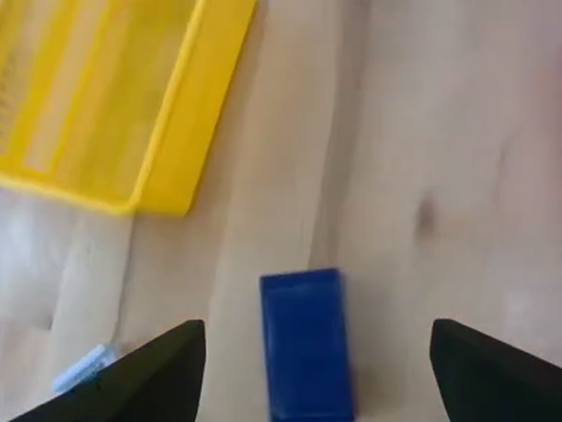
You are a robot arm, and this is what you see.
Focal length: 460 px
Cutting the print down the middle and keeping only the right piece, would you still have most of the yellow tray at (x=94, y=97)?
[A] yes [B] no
B
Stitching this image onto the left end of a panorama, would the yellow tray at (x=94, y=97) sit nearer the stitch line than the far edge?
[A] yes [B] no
B
